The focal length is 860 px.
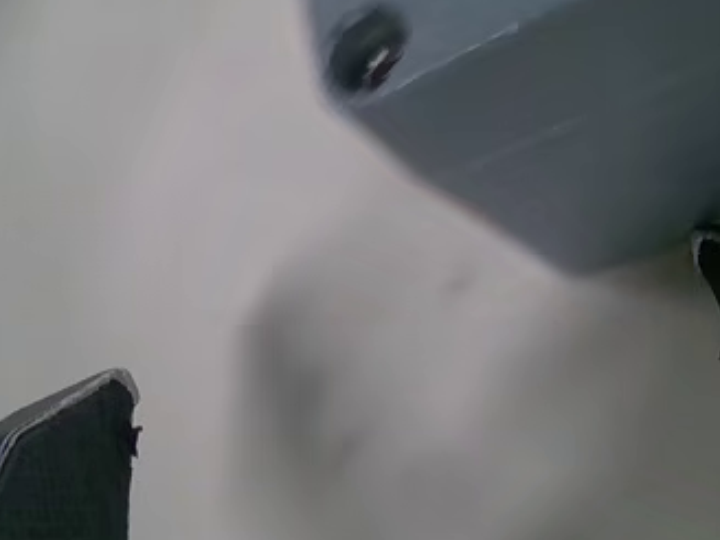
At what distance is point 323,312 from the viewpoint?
0.417ft

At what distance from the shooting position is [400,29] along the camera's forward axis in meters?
0.069

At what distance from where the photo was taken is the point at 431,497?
111 millimetres

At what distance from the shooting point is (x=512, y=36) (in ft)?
0.211

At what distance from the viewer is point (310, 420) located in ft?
0.400

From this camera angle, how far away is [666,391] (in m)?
0.103

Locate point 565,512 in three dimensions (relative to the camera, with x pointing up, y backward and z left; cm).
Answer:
(-2.9, -10.4, -2.5)

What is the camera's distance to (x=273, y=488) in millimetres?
121

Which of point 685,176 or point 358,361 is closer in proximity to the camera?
point 685,176

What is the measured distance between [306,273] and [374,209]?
1.4 centimetres

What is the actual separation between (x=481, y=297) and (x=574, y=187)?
0.112ft

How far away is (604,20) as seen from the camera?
64 mm

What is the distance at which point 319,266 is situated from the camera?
0.427 ft

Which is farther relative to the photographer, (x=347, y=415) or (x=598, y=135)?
(x=347, y=415)

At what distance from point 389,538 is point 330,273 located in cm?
4.0

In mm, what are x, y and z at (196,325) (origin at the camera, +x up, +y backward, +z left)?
(-9, -135, 26)

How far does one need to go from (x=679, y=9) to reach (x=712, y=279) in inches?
1.76

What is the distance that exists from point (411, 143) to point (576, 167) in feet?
0.060

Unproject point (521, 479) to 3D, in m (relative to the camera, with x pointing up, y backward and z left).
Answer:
(-0.026, -0.107, -0.020)

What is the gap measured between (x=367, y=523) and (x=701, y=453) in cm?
4.3
